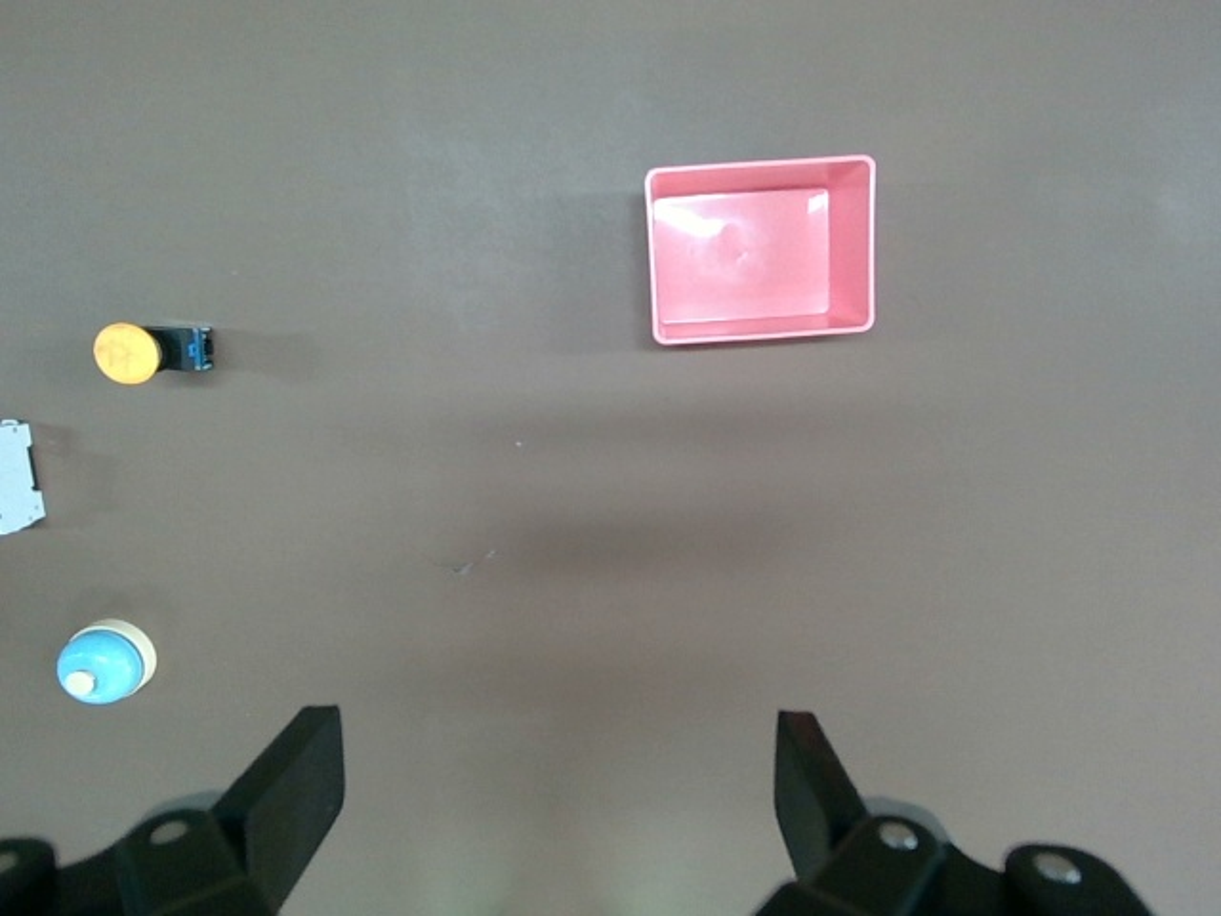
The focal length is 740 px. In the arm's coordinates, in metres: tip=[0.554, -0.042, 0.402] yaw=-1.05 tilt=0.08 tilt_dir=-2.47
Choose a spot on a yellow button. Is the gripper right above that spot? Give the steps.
Yellow button: pixel (124, 348)
Going straight down, the gripper lands at: (588, 437)
Offset right in the picture ≈ -0.290 m
Offset up in the picture ≈ 0.075 m
Picture right, in the arm's axes = (cos(yaw), sin(yaw)) = (cos(-1.05), sin(-1.05)) = (0.498, -0.867)
Picture up, in the arm's axes = (-sin(yaw), cos(yaw)) = (0.867, 0.498)
Move = offset right × picture right + offset up × picture up = -0.290 × (0.498, -0.867) + 0.075 × (0.867, 0.498) = (-0.079, 0.289) m
Goal = tip + move = (0.554, -0.042) + (-0.079, 0.289) = (0.475, 0.247) m
Distance to move = √((-0.079)² + 0.289²) = 0.300 m
Lined up (within 0.02 m)? 0.300 ≥ 0.02, so no
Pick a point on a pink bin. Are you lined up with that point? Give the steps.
Pink bin: pixel (760, 247)
Going straight down, the gripper lands at: (588, 437)
Offset right in the picture ≈ 0.126 m
Offset up in the picture ≈ 0.137 m
Picture right, in the arm's axes = (cos(yaw), sin(yaw)) = (cos(-1.05), sin(-1.05)) = (0.498, -0.867)
Picture up, in the arm's axes = (-sin(yaw), cos(yaw)) = (0.867, 0.498)
Move = offset right × picture right + offset up × picture up = 0.126 × (0.498, -0.867) + 0.137 × (0.867, 0.498) = (0.182, -0.041) m
Goal = tip + move = (0.554, -0.042) + (0.182, -0.041) = (0.736, -0.083) m
Distance to move = √(0.182² + (-0.041)²) = 0.187 m
Lined up (within 0.02 m)? 0.187 ≥ 0.02, so no
